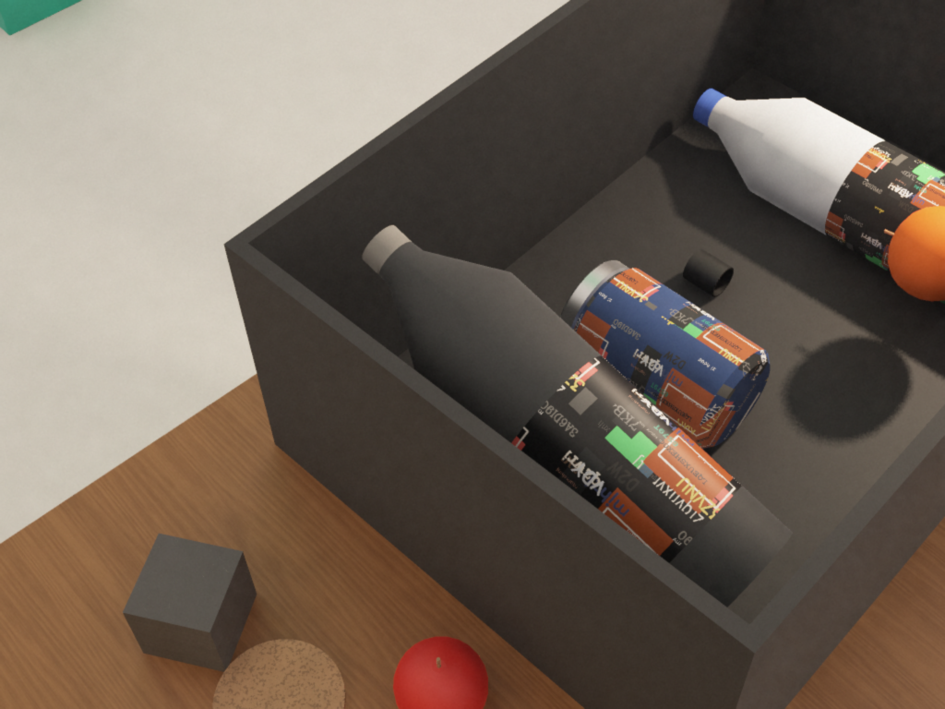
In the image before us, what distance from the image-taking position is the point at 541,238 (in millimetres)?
1088

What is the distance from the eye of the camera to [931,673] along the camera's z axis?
0.846 metres

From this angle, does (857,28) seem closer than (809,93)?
Yes

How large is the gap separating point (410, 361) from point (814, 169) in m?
0.357

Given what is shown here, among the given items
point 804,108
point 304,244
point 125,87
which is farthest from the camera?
point 125,87

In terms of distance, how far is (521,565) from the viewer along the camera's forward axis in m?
0.766

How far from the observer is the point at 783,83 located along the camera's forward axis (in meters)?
1.203

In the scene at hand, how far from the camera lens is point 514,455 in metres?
0.696

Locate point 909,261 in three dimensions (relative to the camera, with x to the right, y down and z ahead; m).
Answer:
(0.314, -0.067, 0.928)

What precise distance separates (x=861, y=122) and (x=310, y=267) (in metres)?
0.571

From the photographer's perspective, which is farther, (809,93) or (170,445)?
(809,93)

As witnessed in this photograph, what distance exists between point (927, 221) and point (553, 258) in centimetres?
30.0

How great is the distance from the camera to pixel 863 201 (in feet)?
3.313

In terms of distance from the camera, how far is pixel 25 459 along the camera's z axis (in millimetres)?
2018

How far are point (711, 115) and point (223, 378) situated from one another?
47.18 inches

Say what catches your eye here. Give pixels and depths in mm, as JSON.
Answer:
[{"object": "bottle", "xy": [823, 169], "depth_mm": 1026}, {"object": "cube", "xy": [191, 602], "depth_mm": 824}]

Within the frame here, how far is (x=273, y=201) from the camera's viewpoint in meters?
2.355

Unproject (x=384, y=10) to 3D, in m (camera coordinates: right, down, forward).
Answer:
(-0.184, -0.718, 2.695)
